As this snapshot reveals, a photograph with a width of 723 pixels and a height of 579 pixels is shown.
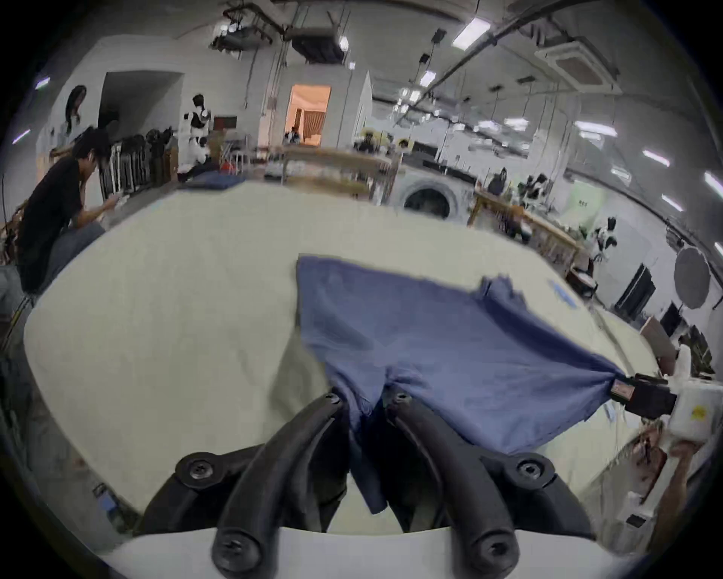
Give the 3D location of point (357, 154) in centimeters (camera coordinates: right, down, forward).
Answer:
(-2.9, -98.4, 136.3)

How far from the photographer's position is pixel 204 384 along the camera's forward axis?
20.8cm

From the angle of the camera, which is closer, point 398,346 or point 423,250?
point 398,346

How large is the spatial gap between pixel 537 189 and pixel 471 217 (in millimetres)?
3218

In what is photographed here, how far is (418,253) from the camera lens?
0.616 meters

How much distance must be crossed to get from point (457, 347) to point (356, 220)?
575mm

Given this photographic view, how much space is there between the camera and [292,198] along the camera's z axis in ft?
2.576

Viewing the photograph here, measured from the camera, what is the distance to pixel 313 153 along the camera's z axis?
1.282 meters

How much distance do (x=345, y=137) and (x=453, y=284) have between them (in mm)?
6163

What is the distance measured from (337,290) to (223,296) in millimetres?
206

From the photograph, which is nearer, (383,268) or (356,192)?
(383,268)

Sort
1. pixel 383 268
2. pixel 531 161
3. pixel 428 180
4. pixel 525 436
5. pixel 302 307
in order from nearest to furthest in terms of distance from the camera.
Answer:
pixel 525 436 → pixel 302 307 → pixel 383 268 → pixel 428 180 → pixel 531 161

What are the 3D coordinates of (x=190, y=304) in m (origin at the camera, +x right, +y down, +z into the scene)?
(-0.291, 0.024, 0.289)

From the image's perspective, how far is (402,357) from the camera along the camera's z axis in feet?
0.695

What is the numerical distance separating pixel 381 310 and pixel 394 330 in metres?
0.086

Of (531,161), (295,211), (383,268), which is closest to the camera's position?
(383,268)

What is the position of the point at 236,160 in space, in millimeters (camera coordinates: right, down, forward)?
(-2412, -2501, 3171)

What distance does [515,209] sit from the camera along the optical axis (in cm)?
136.8

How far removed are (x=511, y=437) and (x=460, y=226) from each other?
102.6cm

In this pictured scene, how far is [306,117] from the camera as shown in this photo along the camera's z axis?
4.676 m

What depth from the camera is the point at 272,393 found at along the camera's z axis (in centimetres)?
23.4

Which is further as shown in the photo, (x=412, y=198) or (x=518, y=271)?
(x=412, y=198)

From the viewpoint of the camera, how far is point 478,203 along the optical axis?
1.441 metres
